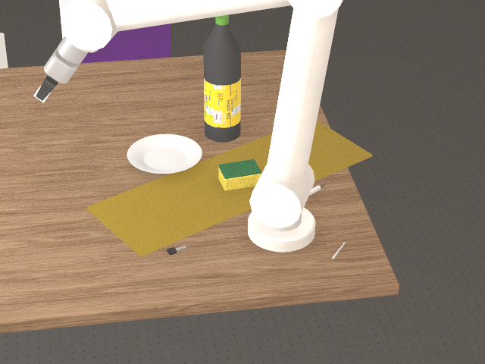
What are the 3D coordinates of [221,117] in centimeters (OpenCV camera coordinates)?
(-5.0, -15.4, 265.5)

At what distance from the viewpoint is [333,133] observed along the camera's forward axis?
2732mm

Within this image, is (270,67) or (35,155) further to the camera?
(270,67)

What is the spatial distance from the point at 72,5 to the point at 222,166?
1.787 ft

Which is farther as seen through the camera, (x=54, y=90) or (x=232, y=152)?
(x=54, y=90)

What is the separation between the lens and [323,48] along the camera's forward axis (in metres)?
2.093

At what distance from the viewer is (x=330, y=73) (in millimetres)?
4494

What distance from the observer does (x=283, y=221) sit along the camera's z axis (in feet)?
7.518

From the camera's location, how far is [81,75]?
9.752 feet

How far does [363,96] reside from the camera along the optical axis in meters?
4.334

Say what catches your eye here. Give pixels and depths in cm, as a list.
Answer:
- sponge [239, 174]: 250.2 cm

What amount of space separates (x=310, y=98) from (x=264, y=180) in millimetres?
217

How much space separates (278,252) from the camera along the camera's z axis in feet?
7.630

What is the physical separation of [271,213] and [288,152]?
14.4 cm

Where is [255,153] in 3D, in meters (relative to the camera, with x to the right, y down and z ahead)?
(0.031, -0.067, 2.651)

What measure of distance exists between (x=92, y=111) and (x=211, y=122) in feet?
1.105

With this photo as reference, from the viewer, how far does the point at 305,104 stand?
2.154m

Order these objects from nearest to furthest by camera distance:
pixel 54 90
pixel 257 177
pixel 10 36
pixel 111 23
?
pixel 111 23
pixel 257 177
pixel 54 90
pixel 10 36
